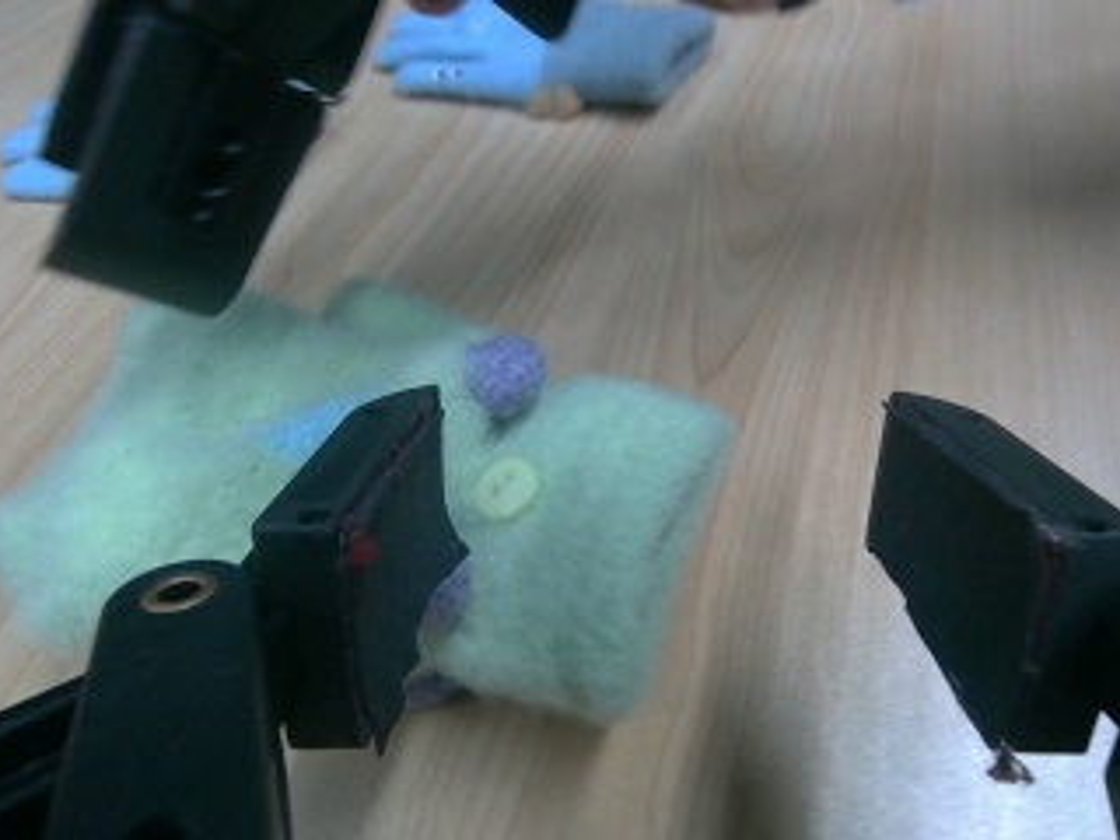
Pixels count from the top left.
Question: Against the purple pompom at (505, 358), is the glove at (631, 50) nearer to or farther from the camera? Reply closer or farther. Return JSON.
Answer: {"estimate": "farther"}

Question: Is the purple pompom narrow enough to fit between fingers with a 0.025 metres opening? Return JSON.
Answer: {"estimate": true}

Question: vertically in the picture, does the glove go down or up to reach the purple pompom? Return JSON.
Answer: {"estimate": "down"}

